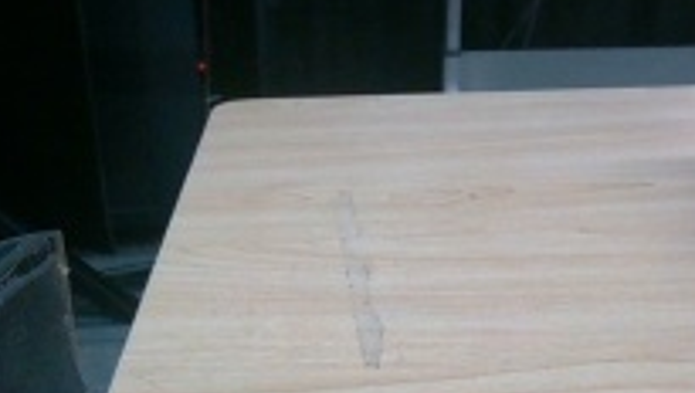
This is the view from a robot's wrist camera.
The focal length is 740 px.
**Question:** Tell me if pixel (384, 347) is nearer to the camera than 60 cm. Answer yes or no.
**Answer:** Yes

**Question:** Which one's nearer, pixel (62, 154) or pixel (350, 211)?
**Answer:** Of pixel (62, 154) and pixel (350, 211), the camera is closer to pixel (350, 211).

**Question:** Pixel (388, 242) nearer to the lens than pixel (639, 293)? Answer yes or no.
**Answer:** No

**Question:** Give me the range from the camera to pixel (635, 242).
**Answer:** From the viewpoint of this photo, pixel (635, 242) is 33.2 cm away.

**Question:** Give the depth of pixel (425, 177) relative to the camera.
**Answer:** From where the picture was taken, pixel (425, 177) is about 40.5 cm away.

